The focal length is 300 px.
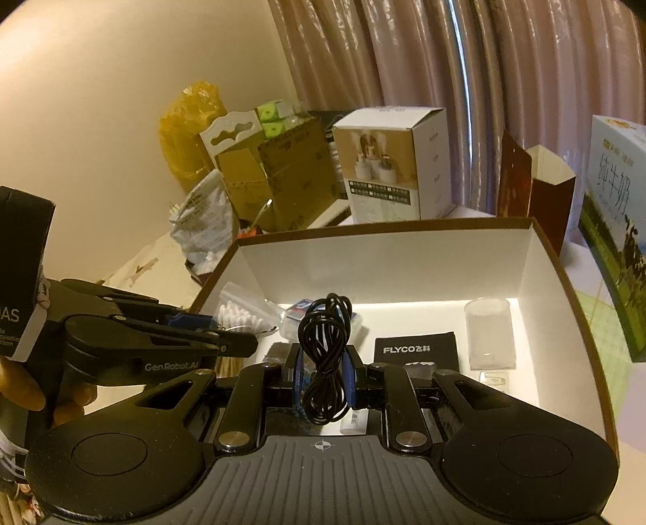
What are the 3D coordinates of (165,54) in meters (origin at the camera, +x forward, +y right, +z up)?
(1.059, -0.799, 1.141)

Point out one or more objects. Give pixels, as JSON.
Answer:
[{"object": "coiled black cable", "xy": [325, 358]}]

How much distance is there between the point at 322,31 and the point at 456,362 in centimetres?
167.9

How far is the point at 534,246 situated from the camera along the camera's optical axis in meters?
0.252

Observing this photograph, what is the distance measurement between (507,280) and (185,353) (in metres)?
0.331

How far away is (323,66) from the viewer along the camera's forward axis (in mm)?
1393

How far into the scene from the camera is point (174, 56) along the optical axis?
109.7 cm

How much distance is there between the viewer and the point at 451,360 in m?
0.245

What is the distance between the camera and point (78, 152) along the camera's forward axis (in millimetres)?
985

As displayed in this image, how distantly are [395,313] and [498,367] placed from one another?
5.59 inches

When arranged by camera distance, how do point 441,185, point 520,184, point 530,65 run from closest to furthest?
point 520,184
point 441,185
point 530,65

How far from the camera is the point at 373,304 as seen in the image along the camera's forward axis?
1.241 feet

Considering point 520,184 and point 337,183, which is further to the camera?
point 337,183

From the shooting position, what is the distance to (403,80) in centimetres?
111.9

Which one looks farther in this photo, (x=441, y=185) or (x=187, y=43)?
(x=187, y=43)

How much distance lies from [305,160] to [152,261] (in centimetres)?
87.1

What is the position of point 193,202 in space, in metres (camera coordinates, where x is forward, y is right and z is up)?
(0.987, -0.460, 0.272)

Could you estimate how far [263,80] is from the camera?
149.8 centimetres
